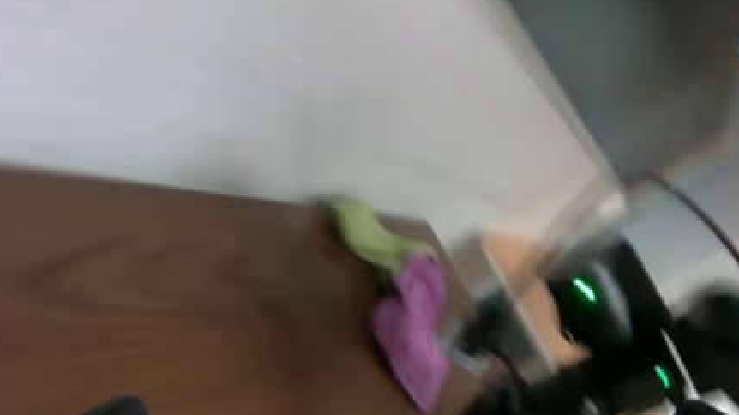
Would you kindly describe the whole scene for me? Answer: The view is blurry and tilted, showing a brown surface with a pale wall behind it. Near the surface's edge are a soft-looking green item and a purple one, touching each other. On the right is some black equipment with small lights, along with a dark cable and a blurred orange-tan area.
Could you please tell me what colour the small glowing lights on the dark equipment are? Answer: Bright green
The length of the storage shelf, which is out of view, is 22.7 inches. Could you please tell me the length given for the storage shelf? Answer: The length given for the storage shelf is 22.7 inches.
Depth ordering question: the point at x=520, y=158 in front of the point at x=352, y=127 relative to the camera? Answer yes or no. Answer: no
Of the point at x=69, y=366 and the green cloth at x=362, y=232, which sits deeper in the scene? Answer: the green cloth at x=362, y=232
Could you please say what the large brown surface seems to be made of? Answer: It seems to be made of wood or a wood-look material, as it has a grain pattern.
